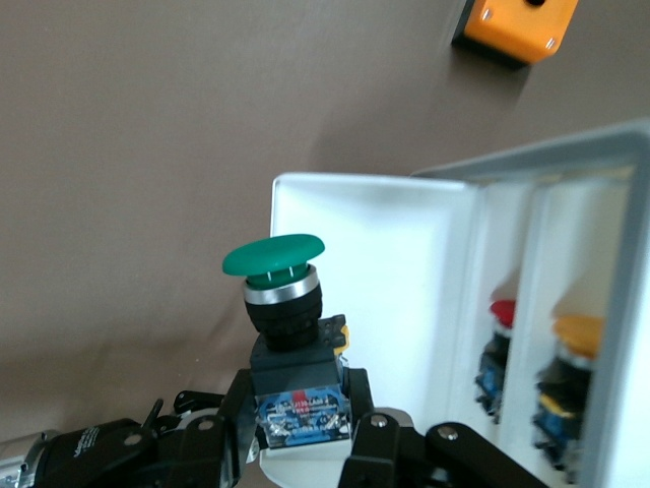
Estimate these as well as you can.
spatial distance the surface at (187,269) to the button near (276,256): 299 millimetres.
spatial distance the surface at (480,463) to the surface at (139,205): 390 millimetres.
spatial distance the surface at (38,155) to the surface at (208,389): 296 millimetres.
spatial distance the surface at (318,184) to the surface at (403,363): 185 millimetres.
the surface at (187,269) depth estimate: 412 millimetres.
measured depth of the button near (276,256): 144 millimetres.
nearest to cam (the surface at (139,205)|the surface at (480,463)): The surface at (480,463).
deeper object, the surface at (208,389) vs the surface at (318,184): The surface at (208,389).
